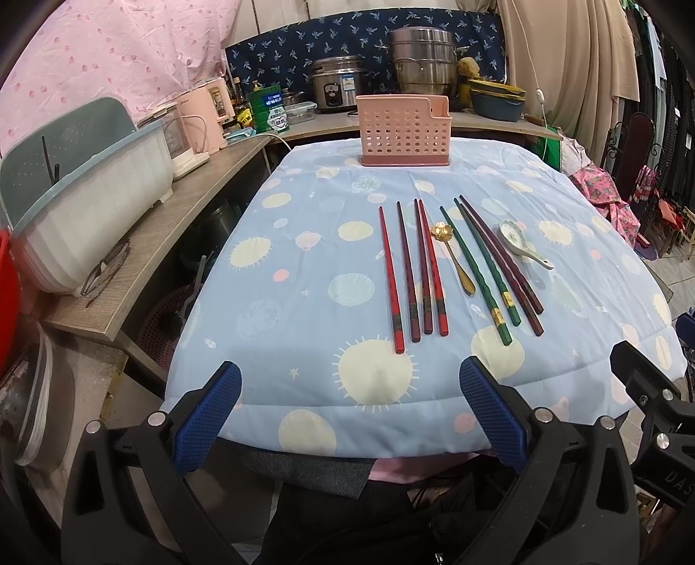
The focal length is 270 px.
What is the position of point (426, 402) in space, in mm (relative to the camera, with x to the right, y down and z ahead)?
(62, 96, 191)

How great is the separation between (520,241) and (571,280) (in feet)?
0.290

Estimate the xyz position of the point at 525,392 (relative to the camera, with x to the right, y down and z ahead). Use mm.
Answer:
(149, 93, 174)

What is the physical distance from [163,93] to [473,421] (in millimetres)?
1189

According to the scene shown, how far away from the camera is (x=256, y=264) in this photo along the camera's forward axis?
326 mm

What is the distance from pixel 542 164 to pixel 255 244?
26.40 inches

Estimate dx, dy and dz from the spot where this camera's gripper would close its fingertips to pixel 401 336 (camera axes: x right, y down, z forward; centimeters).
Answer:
(4.7, 1.3, 9.7)

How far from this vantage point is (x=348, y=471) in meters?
0.203

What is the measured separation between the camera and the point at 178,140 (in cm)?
61.0

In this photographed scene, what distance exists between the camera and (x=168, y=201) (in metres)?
0.457

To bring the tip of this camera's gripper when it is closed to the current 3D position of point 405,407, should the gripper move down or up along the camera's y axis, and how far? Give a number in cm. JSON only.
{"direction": "down", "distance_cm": 6.4}

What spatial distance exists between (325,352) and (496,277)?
0.639ft

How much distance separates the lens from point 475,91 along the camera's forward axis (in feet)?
2.395

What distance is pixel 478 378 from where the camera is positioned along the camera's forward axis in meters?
0.090

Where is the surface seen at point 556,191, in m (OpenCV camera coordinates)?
(0.416, -0.181, 0.390)

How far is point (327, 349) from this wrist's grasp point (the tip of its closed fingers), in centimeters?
10.6

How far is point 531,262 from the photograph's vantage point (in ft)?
0.892

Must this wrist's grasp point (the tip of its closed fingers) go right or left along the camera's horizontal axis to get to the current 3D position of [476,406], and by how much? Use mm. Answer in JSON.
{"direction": "right", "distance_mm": 51}

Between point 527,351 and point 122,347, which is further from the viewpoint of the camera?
point 122,347

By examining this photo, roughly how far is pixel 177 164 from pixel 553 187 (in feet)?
2.997

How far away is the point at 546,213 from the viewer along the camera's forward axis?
33.8 centimetres

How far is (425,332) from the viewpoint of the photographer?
0.229m

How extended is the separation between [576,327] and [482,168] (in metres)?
0.381

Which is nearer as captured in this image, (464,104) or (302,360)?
(302,360)

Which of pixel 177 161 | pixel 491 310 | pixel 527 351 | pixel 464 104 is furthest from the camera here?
pixel 464 104

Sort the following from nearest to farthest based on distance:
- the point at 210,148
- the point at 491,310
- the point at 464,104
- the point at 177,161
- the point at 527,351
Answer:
the point at 527,351
the point at 491,310
the point at 177,161
the point at 210,148
the point at 464,104
